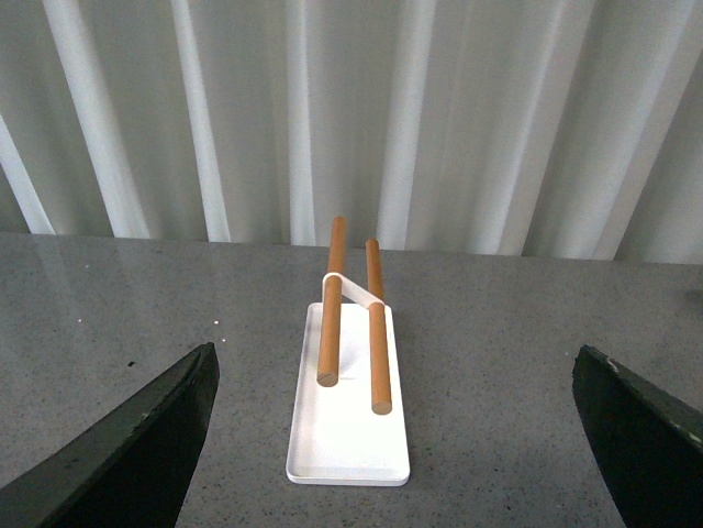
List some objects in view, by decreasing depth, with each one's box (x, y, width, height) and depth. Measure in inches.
- white rectangular tray: [287, 302, 123, 184], 16.1 in
- white strap: [322, 272, 62, 37], 16.0 in
- brown wooden rod: [317, 217, 28, 170], 12.2 in
- brown wooden rod: [366, 239, 26, 176], 11.6 in

